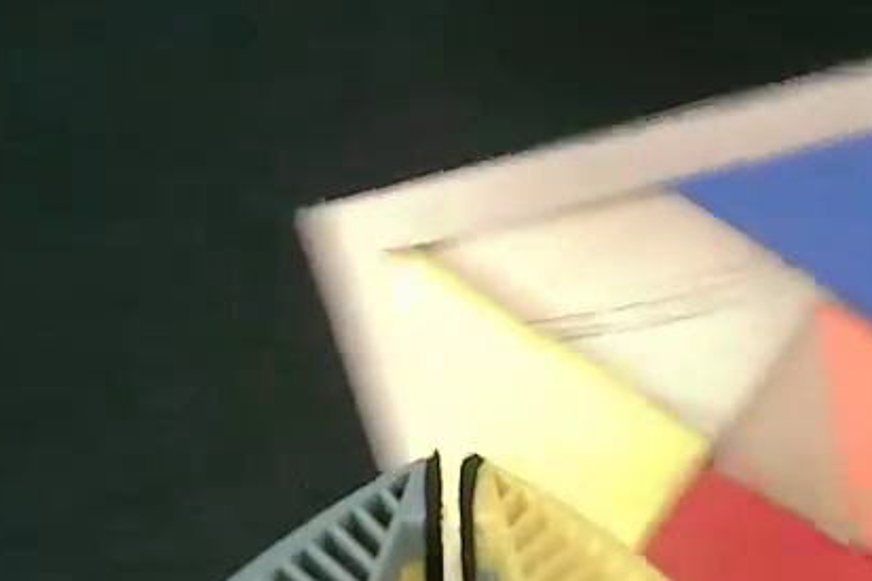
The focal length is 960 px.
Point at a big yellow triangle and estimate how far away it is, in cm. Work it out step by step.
Location: (514, 400)
Edge pixels: (401, 337), (665, 509)
Apparent size = √((665 − 401)² + (509 − 337)²) = 315 px
Real size ≈ 6.1 cm
Depth = focal length × real size / apparent size = 960 × 6.1 / 315 = 18.6 cm
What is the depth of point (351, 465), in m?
0.189
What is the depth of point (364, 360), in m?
0.176
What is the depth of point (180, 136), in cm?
17.2
